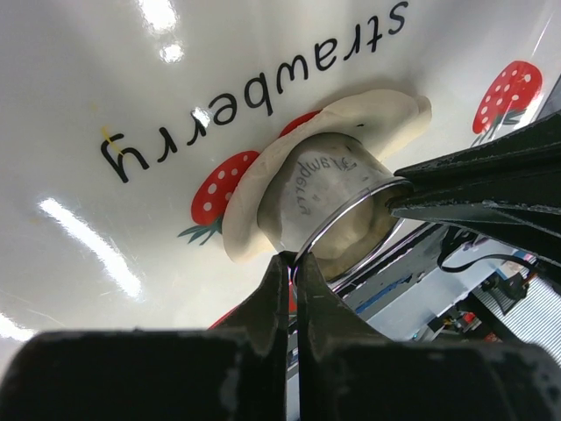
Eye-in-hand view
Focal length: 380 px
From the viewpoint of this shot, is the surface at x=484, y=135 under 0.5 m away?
Yes

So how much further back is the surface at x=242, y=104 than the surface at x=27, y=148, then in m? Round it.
Approximately 0.03 m

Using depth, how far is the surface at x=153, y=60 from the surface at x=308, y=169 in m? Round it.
Approximately 0.06 m

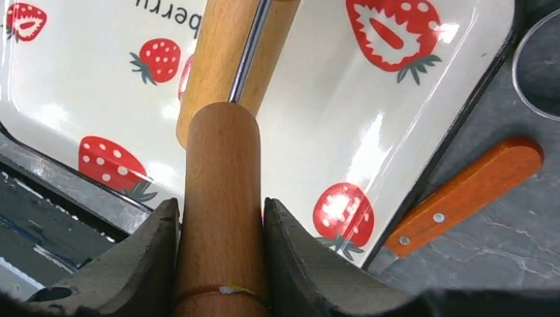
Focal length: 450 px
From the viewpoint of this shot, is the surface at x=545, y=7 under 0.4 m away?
Yes

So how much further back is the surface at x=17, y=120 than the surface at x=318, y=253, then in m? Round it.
Approximately 0.29 m

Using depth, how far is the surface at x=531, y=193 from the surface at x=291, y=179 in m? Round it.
Approximately 0.15 m

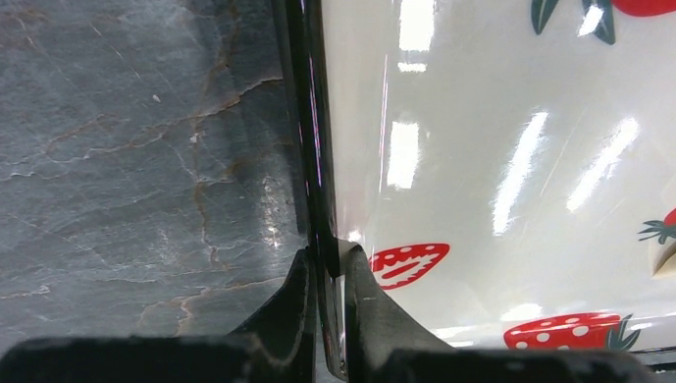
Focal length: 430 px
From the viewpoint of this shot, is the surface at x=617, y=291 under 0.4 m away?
Yes

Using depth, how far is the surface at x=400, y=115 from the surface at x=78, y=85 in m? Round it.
Approximately 0.08 m

